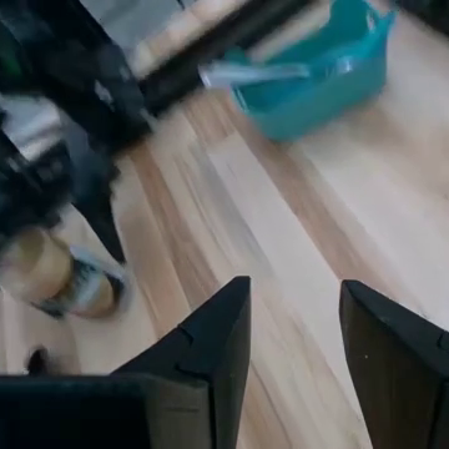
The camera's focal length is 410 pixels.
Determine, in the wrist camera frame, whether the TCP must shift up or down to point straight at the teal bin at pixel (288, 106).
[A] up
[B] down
A
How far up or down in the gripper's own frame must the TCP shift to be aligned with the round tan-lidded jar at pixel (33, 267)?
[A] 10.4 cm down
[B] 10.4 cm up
A
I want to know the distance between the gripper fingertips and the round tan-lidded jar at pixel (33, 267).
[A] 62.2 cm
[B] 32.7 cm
B
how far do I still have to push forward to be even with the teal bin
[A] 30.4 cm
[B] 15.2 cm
A
